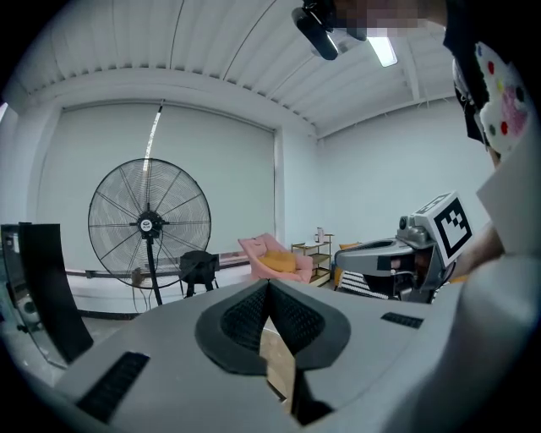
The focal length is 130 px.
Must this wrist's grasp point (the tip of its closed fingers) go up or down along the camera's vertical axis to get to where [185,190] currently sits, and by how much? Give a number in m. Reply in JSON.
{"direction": "up", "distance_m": 0.222}

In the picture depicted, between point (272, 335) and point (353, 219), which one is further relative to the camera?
point (353, 219)

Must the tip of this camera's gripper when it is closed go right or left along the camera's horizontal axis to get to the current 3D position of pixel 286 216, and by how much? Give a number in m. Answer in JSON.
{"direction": "right", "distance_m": 0.246}

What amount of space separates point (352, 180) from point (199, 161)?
2.368 metres

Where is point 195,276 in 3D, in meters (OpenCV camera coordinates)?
(-0.738, 0.611, 1.118)

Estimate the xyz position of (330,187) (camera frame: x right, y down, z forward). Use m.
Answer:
(1.190, -0.564, 2.256)

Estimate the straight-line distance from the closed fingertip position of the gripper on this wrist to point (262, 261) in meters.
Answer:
1.162

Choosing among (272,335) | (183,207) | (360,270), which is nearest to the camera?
(360,270)

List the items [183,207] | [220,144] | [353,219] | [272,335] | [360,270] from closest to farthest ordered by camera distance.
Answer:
[360,270], [272,335], [183,207], [220,144], [353,219]

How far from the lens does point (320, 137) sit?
88.53 inches

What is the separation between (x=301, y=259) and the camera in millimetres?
1449

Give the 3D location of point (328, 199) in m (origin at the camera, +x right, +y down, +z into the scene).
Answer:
(1.145, -0.339, 2.294)

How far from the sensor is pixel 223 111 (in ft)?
4.808

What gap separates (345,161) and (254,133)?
165.4cm

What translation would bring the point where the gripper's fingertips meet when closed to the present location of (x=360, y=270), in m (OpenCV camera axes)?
(0.113, 0.017, 0.029)

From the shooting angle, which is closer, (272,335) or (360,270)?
(360,270)

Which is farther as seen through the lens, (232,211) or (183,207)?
(232,211)

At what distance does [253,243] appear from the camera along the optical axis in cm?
141.9

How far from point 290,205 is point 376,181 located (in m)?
1.451

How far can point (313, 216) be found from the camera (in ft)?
7.106

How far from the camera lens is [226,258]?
167.0cm

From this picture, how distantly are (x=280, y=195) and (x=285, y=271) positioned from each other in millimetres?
1158

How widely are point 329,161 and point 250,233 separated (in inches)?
79.69

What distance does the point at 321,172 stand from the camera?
2374 mm

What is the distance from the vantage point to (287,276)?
0.997 m

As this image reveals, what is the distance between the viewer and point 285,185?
1.840 metres

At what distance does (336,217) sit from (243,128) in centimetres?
216.9
